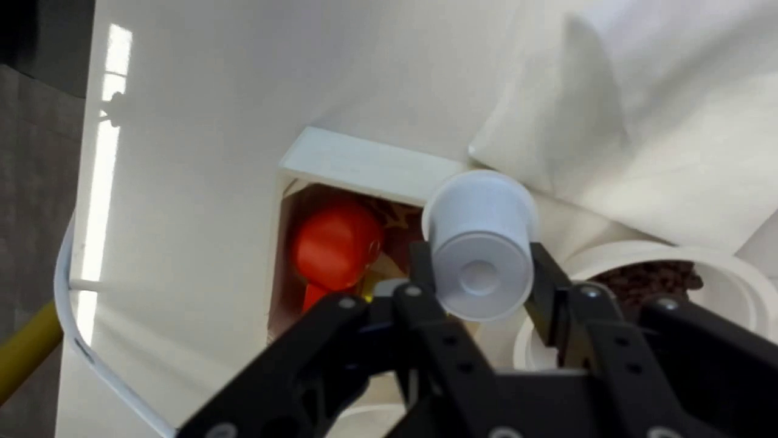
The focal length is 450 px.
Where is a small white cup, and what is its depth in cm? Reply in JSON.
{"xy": [479, 216], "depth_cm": 15.9}
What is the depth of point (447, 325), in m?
0.103
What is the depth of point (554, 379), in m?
0.095
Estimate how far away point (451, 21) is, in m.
0.238
